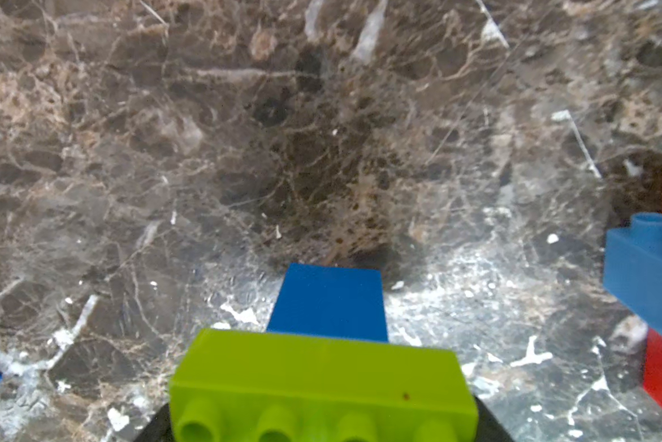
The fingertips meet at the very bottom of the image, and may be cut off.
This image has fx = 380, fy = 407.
[INFO] range to the lime green brick at (323, 429) from gripper tips: 1.8cm.
